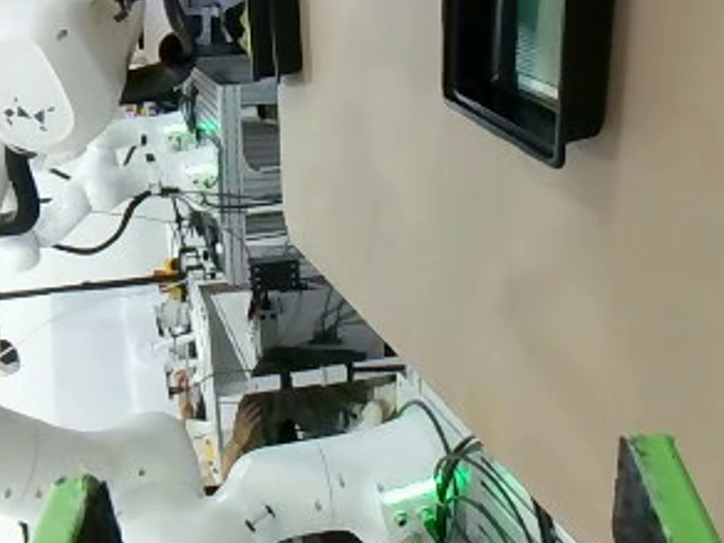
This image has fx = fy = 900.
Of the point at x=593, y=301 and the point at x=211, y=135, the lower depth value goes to the point at x=593, y=301.
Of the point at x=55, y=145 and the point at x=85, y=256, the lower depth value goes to the point at x=55, y=145.
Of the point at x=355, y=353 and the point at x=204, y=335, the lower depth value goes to the point at x=204, y=335.
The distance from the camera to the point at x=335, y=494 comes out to 1.01 m.
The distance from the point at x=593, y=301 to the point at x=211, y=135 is 2.42 m.
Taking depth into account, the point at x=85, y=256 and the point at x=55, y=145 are 2.58 m apart.
